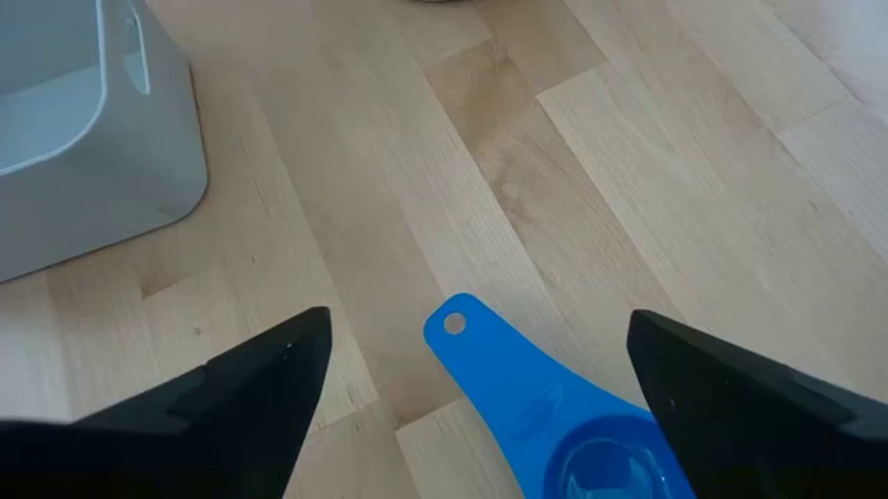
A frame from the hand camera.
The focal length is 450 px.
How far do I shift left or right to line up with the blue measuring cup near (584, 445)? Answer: 0.046m to the right
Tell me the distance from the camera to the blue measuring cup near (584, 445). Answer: 0.180m
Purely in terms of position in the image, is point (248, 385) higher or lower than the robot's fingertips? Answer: lower
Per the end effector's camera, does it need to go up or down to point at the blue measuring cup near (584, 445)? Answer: down
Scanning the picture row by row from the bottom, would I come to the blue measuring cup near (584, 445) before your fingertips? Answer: yes
